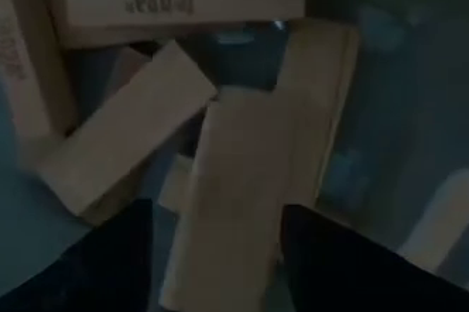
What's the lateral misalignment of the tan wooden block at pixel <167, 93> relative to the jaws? It comes to 15 mm left.
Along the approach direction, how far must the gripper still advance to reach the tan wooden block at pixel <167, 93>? Something like 58 mm.
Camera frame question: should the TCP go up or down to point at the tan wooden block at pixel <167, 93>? Shift up, then it points at the tan wooden block at pixel <167, 93>.
